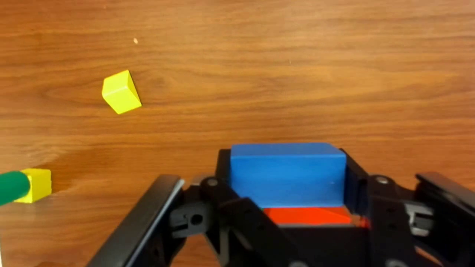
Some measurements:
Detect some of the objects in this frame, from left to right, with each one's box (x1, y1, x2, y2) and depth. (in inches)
1. yellow block: [14, 168, 52, 203]; 11.9 in
2. yellow block: [102, 70, 142, 114]; 11.2 in
3. red block: [264, 207, 351, 225]; 11.3 in

